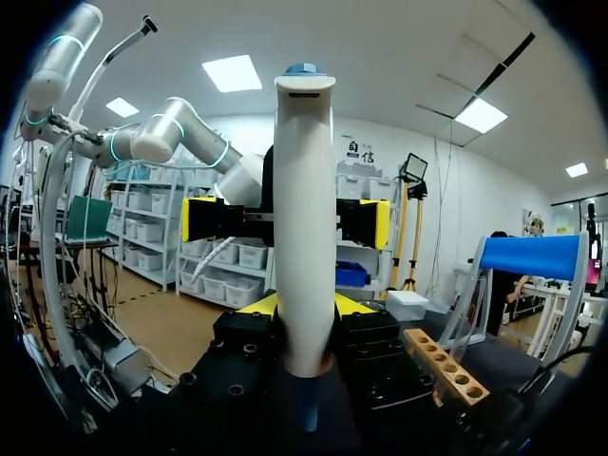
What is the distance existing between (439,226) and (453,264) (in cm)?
61.1

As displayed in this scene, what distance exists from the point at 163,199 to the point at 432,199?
351.3 centimetres

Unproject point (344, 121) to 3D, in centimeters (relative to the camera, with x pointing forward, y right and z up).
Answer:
(250.7, 50.3, 140.8)

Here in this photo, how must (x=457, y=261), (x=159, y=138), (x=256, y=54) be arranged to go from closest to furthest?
(x=159, y=138), (x=256, y=54), (x=457, y=261)

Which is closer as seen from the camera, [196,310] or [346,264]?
[196,310]

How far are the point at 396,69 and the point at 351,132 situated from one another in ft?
3.838

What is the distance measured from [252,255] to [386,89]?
7.608ft

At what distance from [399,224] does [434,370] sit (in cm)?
180.9

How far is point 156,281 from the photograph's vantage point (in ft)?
6.569

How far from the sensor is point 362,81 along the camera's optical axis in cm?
169.6

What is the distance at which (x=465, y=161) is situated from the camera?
2350 mm

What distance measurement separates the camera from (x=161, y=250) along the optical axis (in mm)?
2021

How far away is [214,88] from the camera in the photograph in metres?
1.959

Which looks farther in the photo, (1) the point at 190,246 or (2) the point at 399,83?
(1) the point at 190,246

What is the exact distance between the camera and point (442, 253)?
2283mm

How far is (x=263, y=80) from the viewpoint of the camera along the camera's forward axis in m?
1.853

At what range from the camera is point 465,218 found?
7.524 feet

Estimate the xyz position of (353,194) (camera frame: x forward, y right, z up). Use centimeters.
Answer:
(196.4, 45.8, 28.3)

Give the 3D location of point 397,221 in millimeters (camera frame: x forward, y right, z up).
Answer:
(1821, 871, 7)

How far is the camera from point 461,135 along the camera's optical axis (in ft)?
6.853

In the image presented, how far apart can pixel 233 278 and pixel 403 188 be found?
2.056m

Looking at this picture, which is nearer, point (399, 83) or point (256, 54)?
point (256, 54)

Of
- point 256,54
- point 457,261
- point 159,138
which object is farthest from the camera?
point 457,261
